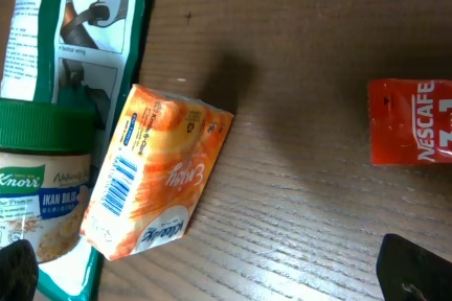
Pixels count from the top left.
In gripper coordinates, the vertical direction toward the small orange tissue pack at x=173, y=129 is up.
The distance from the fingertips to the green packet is 17.8 centimetres.
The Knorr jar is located 11.4 centimetres from the end effector's fingertips.
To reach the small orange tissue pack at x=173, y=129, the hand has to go left.
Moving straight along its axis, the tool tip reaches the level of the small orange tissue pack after 5.3 centimetres.
